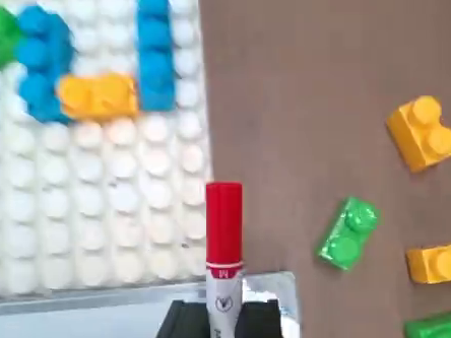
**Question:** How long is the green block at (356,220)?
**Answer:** It's 0.062 m long.

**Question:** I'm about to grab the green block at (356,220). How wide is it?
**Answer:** Roughly 0.032 m.

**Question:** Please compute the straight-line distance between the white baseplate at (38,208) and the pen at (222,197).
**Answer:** Close to 0.291 m.

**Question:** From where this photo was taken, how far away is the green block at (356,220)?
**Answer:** 0.340 m from the camera.

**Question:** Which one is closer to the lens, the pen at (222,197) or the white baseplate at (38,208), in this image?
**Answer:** Closer: the pen

